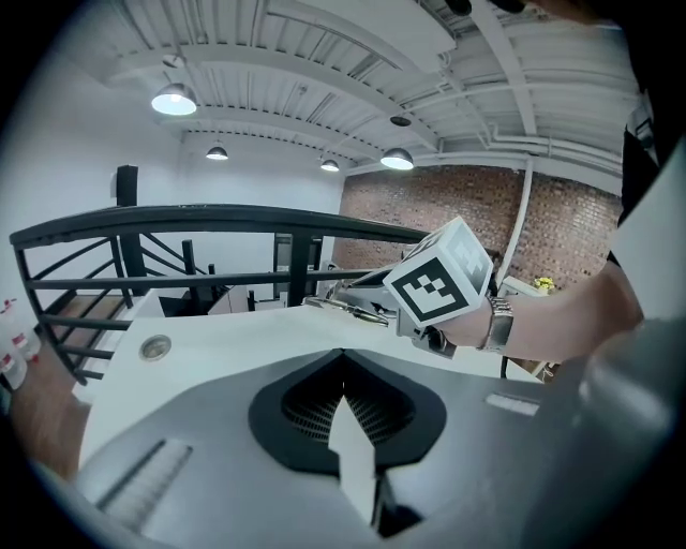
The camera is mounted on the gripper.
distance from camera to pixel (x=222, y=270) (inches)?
186.7 in
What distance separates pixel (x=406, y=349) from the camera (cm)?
30.9 cm
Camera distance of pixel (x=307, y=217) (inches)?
19.7 in
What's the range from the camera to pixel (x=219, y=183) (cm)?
386.9 cm
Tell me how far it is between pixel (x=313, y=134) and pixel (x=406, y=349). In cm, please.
455.0 cm
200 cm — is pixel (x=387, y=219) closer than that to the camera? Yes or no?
no
